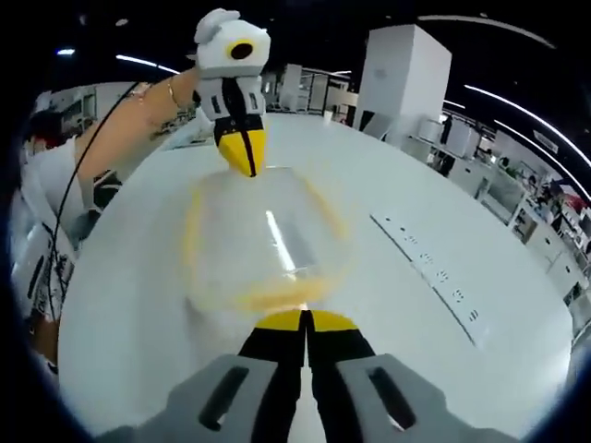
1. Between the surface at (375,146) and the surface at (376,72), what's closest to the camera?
The surface at (375,146).
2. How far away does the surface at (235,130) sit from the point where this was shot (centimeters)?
17.2 cm.
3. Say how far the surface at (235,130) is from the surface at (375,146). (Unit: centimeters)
88.2 cm.
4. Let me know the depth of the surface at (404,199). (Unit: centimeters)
43.3 cm.
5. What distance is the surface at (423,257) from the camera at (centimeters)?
27.6 cm.
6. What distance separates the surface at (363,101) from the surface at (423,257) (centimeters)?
343.2 cm.
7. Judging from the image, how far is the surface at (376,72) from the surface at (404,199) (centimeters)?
322.9 cm.
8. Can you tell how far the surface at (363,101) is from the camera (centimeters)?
278.0 cm.
